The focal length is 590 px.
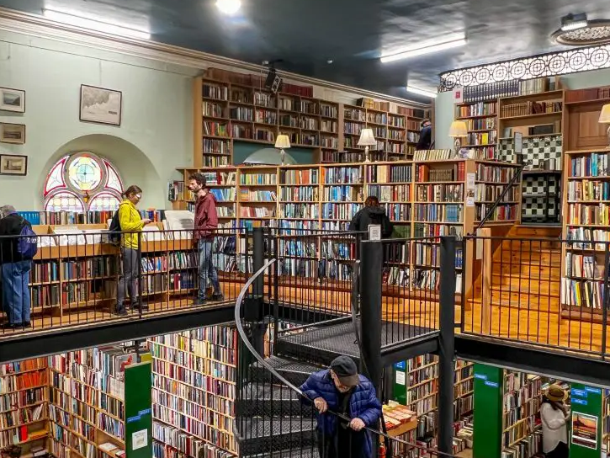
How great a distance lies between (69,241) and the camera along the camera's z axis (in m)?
6.96

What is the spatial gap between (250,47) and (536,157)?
551 centimetres

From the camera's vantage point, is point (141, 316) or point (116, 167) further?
point (116, 167)

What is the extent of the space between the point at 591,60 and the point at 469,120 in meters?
2.29

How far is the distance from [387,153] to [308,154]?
217cm

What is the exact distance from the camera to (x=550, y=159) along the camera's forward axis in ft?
35.0

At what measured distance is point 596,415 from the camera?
6.93m

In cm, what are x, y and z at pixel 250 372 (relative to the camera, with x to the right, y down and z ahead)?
(-47, 123, 499)

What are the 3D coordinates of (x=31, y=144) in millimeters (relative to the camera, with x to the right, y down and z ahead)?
(-3956, -1222, 8424)

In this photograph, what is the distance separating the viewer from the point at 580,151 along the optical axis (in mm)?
7076

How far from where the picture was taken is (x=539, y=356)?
17.7ft

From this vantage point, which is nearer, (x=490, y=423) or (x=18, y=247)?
(x=18, y=247)

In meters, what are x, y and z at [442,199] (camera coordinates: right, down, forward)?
(1.87, -0.39, 8.06)

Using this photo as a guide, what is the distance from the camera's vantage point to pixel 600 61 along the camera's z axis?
10514 mm

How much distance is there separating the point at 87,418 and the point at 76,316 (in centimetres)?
152

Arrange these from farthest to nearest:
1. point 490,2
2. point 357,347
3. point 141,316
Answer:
point 490,2, point 141,316, point 357,347

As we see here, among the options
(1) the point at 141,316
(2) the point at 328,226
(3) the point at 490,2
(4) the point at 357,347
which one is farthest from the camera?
(2) the point at 328,226

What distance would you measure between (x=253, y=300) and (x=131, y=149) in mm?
4692

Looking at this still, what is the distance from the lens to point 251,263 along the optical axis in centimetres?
805

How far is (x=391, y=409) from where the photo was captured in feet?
24.8

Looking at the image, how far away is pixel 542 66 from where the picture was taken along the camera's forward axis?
36.3ft

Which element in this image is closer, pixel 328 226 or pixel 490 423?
pixel 490 423

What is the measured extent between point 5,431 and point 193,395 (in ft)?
8.06
